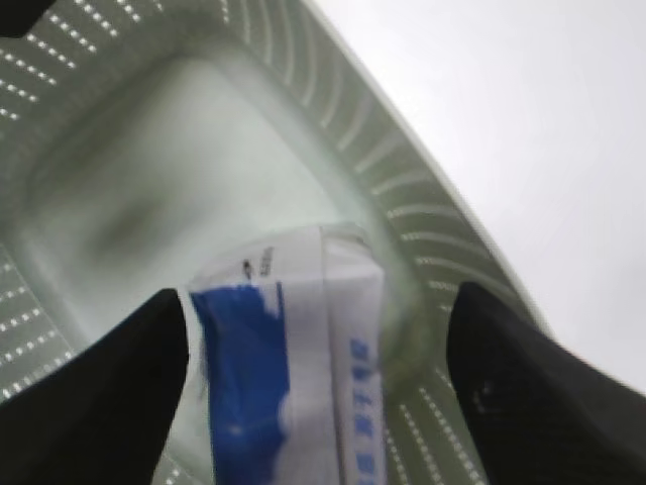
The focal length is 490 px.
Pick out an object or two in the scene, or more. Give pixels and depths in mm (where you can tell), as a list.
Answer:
- milk (293, 353)
- basket floor (150, 181): 236 mm

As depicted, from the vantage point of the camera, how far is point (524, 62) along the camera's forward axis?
251 mm

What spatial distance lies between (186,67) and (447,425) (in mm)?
216

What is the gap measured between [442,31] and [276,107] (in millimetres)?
94

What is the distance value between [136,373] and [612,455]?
0.248ft

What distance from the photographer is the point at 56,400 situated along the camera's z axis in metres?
0.074

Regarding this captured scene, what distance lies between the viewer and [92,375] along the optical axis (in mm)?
81

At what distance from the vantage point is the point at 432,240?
251 mm

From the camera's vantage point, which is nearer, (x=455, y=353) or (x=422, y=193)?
(x=455, y=353)

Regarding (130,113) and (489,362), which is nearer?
(489,362)

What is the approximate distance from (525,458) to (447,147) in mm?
188

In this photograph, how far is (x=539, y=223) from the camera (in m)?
0.252

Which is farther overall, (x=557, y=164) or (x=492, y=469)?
(x=557, y=164)

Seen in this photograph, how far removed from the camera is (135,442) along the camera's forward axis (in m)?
0.091

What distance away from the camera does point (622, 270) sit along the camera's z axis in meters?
0.251

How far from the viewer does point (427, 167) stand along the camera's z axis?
0.249 metres

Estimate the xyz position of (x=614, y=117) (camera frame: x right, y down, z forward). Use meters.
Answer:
(0.144, -0.053, 0.250)

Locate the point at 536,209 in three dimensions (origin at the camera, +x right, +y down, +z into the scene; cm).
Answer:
(10.7, -0.7, 25.2)
